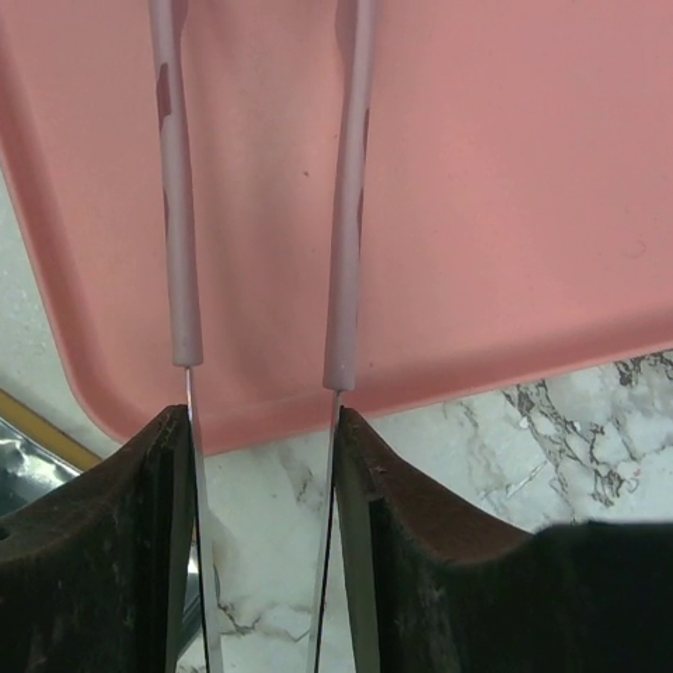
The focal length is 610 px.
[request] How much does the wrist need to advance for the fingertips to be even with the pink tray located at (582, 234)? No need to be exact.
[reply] 6 cm
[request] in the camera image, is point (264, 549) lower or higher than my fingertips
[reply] Lower
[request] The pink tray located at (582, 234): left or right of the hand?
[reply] Right
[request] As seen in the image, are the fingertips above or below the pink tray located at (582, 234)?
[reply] Below
